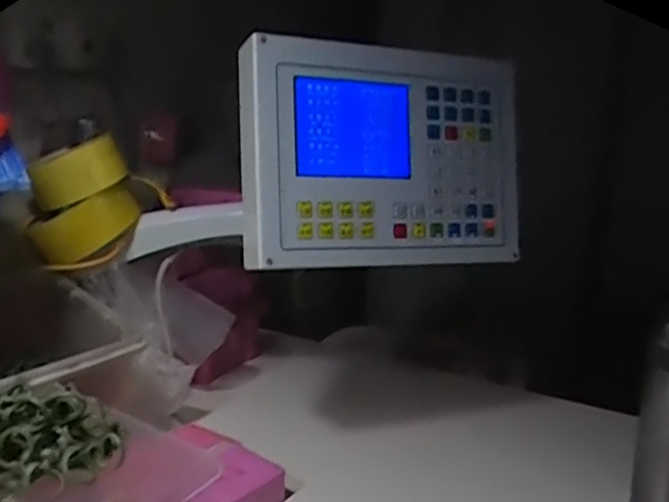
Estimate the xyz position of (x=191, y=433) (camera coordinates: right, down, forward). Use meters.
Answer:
(-0.135, 0.173, 0.634)

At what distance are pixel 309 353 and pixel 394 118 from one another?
41.4 cm

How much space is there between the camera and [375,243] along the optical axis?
54.5 centimetres

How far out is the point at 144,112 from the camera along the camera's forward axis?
1.066 meters

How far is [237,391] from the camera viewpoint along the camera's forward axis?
0.755 metres

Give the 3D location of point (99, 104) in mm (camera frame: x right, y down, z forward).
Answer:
(-367, -229, 1047)

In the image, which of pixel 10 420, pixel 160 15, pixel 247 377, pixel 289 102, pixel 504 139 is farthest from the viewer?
pixel 160 15

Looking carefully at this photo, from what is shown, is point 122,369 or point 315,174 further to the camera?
point 122,369

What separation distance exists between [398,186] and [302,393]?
32.7cm

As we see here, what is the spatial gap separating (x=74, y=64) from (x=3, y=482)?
0.774m

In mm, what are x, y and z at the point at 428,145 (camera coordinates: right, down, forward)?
(78, -88, 557)

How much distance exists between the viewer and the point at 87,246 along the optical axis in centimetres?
60.4

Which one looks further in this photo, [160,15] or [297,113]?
[160,15]

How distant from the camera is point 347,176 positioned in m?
0.543

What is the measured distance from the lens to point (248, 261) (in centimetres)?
53.6

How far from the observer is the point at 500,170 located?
57.8 cm

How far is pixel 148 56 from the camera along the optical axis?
3.423ft

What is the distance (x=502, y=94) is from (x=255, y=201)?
228 millimetres

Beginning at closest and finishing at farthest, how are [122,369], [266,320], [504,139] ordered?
[504,139]
[122,369]
[266,320]

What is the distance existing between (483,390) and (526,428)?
95 mm

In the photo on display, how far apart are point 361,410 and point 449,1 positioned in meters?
0.710

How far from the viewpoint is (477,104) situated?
1.875ft

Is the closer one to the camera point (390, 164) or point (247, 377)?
point (390, 164)
